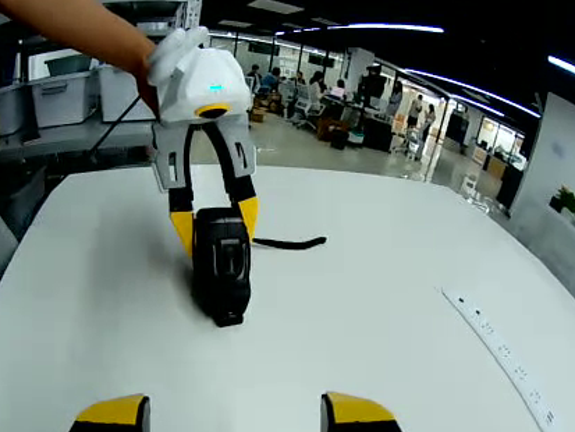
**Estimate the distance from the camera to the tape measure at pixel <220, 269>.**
23.7 cm.

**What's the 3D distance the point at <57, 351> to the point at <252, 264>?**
23.2 cm.

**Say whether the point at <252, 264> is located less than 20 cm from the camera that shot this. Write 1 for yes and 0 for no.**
0

